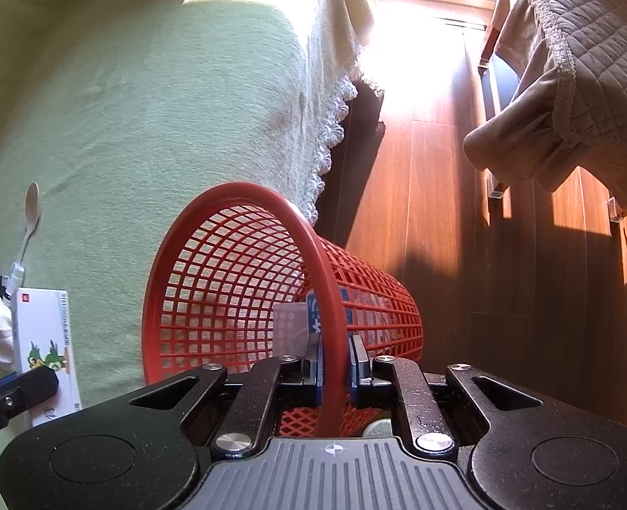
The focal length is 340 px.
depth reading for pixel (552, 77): 27.5 cm
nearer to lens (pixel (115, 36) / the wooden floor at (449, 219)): Pixel (115, 36)
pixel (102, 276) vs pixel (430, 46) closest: Pixel (102, 276)
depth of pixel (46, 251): 30.5 cm
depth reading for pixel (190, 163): 31.2 cm
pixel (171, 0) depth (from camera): 37.7 cm
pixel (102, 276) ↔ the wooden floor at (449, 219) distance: 61.9 cm
